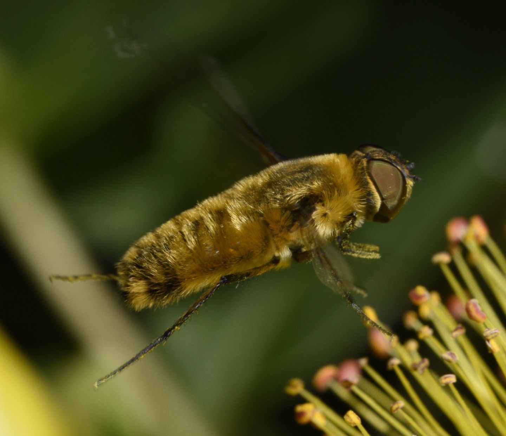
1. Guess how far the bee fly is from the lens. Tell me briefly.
Estimated at 4 cm.
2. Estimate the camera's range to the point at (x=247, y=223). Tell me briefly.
About 4 cm.
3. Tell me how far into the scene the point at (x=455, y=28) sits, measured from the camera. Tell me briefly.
6 cm.
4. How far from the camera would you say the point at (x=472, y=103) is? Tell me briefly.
About 6 cm from the camera.
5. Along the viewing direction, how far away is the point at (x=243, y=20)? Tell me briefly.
Looks like 6 cm.
